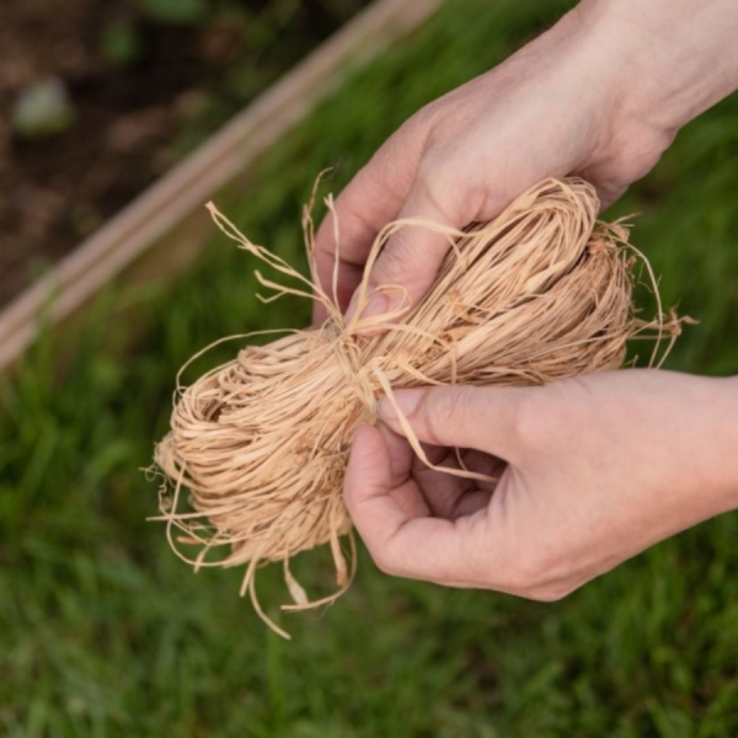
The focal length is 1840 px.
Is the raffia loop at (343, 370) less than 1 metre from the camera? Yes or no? yes
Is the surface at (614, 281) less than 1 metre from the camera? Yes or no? yes
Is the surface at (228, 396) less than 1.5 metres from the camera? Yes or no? yes
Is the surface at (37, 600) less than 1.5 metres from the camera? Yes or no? yes
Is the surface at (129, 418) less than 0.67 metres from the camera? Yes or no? no
